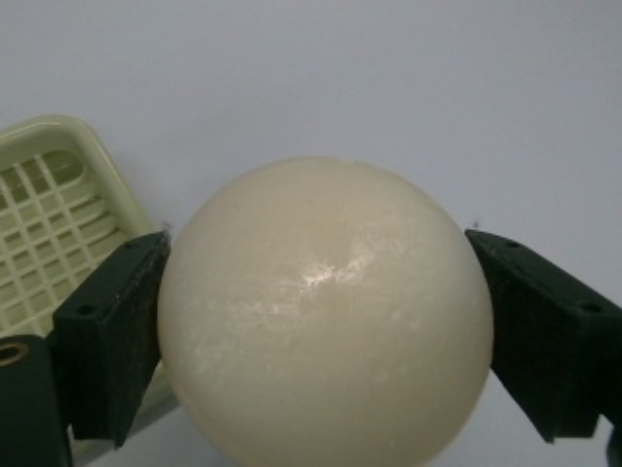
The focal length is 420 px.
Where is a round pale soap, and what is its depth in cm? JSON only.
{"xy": [325, 312], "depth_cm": 6.9}
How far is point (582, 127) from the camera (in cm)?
24.4
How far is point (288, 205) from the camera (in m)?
0.078
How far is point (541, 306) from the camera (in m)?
0.072
